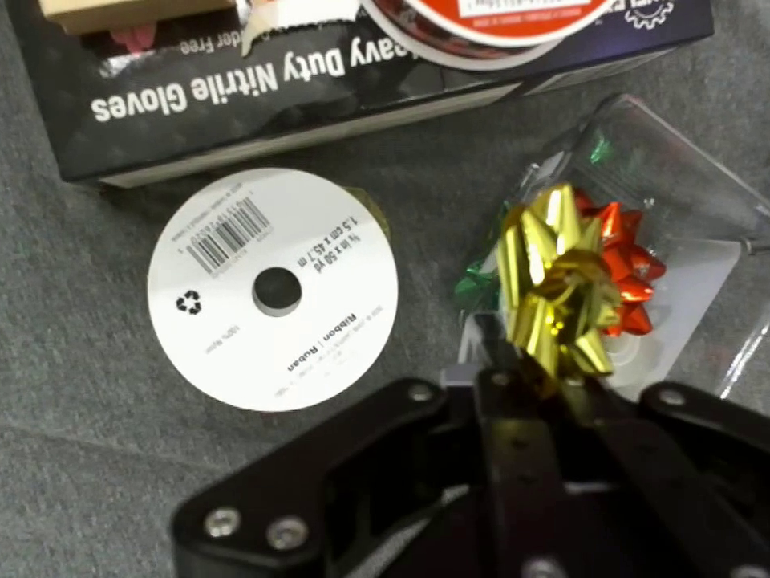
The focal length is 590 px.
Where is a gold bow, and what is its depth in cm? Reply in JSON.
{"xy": [560, 291], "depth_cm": 13.4}
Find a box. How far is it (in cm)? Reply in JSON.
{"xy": [164, 107], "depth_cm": 19.0}
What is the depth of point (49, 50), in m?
0.181
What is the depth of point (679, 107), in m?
0.286
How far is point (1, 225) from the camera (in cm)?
23.5
